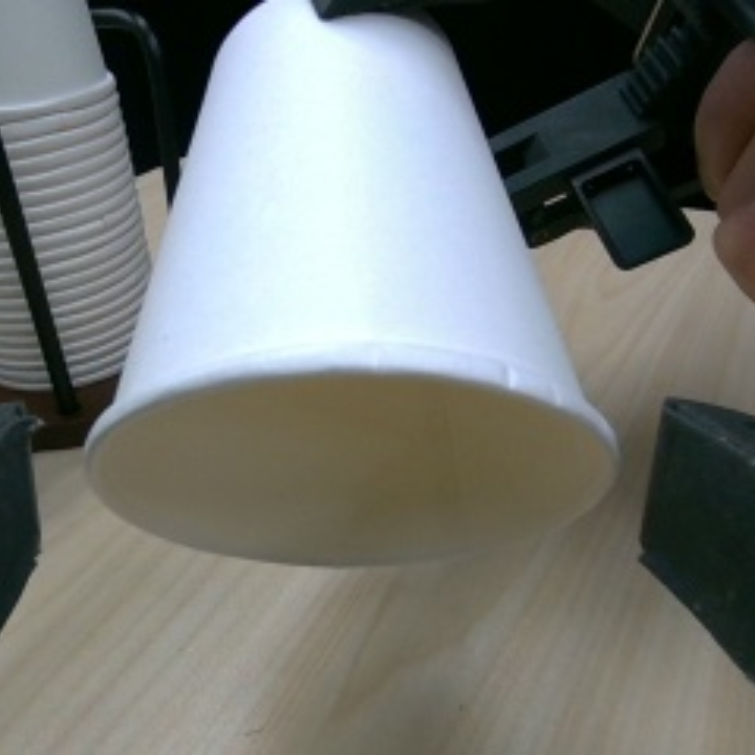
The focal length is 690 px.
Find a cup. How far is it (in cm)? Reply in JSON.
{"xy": [344, 284], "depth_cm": 7.9}
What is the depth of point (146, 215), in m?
0.437
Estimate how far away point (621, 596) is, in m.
0.176
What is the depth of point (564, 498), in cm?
9.5
